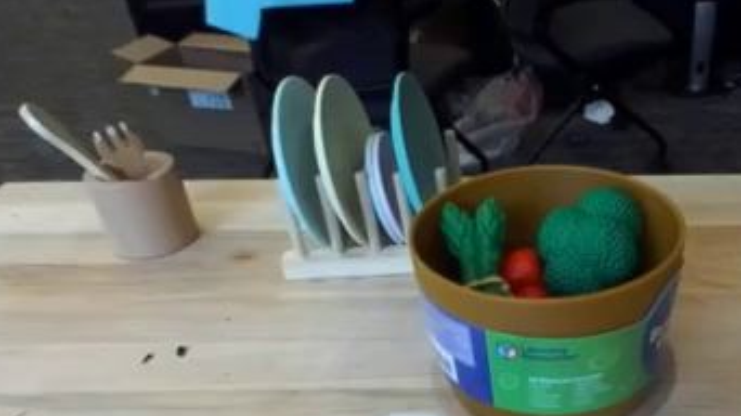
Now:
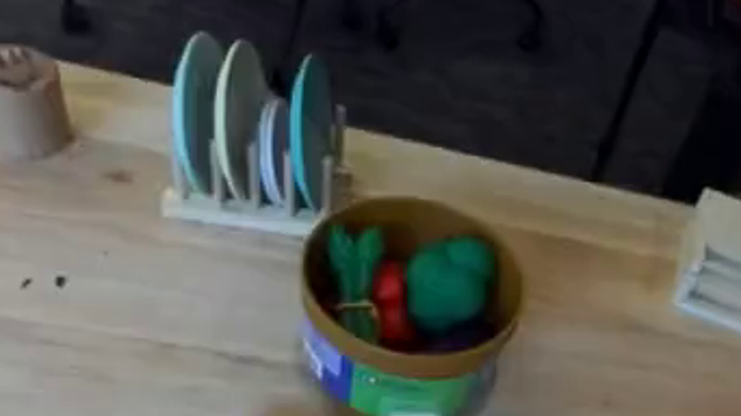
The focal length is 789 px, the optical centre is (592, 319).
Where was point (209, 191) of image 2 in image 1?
[326, 239]
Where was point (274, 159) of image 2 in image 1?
[384, 184]
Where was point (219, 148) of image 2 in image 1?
[325, 181]
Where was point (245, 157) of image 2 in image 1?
[356, 188]
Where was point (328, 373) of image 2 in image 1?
[462, 368]
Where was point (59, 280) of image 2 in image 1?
[180, 350]
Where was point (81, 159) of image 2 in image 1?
[206, 248]
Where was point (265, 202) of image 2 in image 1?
[386, 242]
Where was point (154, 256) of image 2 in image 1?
[277, 315]
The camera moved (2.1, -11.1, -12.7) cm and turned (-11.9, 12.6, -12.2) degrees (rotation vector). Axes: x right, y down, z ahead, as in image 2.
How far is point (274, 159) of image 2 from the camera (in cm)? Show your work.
Same point in image 1: (384, 184)
Lens distortion: small
With the camera's turn undone = (384, 184) rotated by (11.9, -12.6, 12.2) degrees = (221, -83)
Disparity in y = -83 - 159 = -242 px
Pixels from centre = -83 - 319 = -402 px
Depth = (focal length · move down - pixels from centre · move ahead) / disparity = (789 · (-11.1) - (-402) · (-12.7)) / (-242) = (-8757.9 - 5105.4) / (-242) = -13863.3 / (-242) = 57.3 cm
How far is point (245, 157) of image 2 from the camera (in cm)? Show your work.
Same point in image 1: (356, 188)
Lens distortion: small
With the camera's turn undone = (356, 188) rotated by (11.9, -12.6, 12.2) degrees = (186, -88)
Disparity in y = -88 - 157 = -245 px
Pixels from centre = -88 - 319 = -407 px
Depth = (focal length · move down - pixels from centre · move ahead) / disparity = (789 · (-11.1) - (-407) · (-12.7)) / (-245) = (-8757.9 - 5168.9) / (-245) = -13926.8 / (-245) = 56.8 cm
